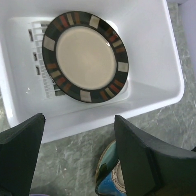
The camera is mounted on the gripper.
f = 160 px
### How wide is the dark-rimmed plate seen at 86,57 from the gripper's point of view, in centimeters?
22.1 centimeters.

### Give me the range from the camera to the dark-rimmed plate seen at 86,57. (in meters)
0.387 meters.

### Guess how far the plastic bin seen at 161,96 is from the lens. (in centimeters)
35.3 centimeters.

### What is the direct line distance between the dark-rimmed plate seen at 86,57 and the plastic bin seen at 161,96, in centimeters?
19.5 centimeters.

